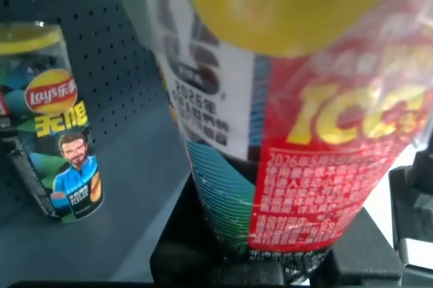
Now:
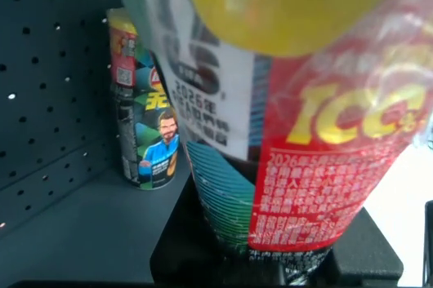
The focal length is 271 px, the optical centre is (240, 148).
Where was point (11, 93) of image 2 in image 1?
out of view
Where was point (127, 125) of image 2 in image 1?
[18, 158]
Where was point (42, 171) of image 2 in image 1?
out of view
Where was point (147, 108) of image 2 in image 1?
[39, 134]
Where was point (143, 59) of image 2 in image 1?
[9, 82]
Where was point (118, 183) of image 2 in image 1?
[37, 222]
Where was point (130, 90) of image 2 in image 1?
[6, 119]
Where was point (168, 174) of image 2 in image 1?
[93, 200]
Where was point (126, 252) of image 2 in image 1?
out of view
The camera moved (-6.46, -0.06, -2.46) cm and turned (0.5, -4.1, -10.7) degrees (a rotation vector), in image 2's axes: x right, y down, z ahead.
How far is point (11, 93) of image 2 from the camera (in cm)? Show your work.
In image 1: out of view, so can't triangulate
Depth by eye ≈ 21.6 cm
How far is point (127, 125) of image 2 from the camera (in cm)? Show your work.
In image 1: (18, 158)
Lens distortion: small
Without the rotation = (18, 158) rotated by (-0.5, 4.1, 10.7) degrees = (50, 122)
Disparity in x = 50 − 127 = -77 px
Pixels from centre = 50 − 240 = -190 px
Depth = (focal length × move right − pixels from centre × move ahead) ÷ disparity = (271 × (-6.46) − (-190) × (-2.46)) ÷ (-77) = (-1750.66 − 467.4) ÷ (-77) = -2218.06 ÷ (-77) = 28.8 cm
